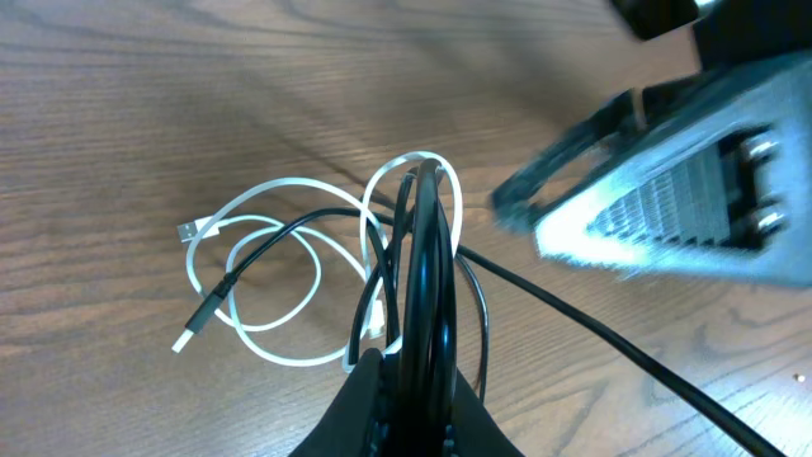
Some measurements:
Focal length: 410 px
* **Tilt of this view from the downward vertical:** 26°
